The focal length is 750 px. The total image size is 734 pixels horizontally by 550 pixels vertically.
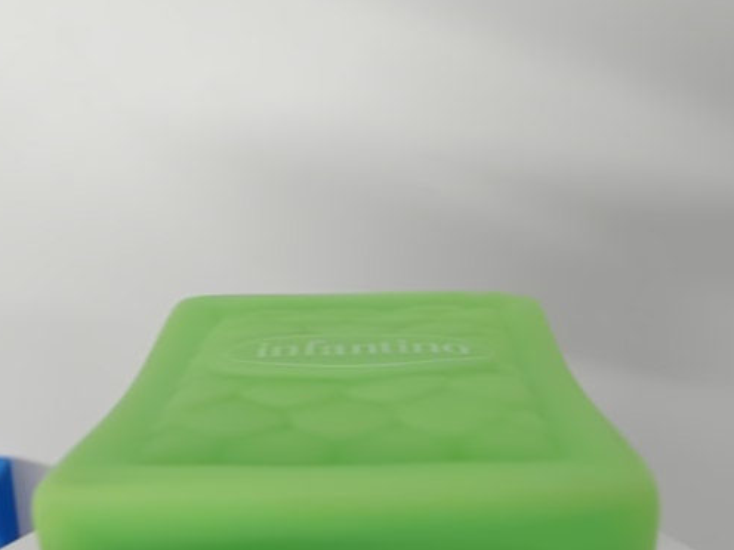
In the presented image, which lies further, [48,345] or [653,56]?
[48,345]

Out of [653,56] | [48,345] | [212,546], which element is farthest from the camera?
[48,345]

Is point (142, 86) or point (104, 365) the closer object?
point (142, 86)

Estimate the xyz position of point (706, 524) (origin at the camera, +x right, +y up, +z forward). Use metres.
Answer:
(0.129, -0.095, 0.285)

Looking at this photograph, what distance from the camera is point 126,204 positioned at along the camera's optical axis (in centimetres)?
25.3

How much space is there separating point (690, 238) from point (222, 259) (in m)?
0.159

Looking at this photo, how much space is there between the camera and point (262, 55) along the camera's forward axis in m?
0.239

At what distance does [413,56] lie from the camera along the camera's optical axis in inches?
9.42

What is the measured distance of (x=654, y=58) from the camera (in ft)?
0.784

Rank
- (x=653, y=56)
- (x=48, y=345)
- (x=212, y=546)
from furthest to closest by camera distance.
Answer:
(x=48, y=345), (x=653, y=56), (x=212, y=546)

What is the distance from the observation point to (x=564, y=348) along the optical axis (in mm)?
266

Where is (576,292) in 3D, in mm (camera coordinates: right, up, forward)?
(73, -6, 260)

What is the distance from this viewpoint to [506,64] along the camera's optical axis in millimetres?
240

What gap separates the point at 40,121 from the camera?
0.245 meters

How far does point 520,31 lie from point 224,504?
0.205 metres

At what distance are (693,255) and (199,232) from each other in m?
0.168

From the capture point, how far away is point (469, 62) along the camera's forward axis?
240mm

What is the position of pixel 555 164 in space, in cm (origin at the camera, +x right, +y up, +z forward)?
(6.2, 3.6, 24.8)

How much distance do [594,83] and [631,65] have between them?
1.2 cm

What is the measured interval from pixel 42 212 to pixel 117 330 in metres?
0.047

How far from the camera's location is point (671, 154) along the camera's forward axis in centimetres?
24.7

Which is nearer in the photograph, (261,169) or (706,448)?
(261,169)

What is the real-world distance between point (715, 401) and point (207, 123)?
0.666 ft
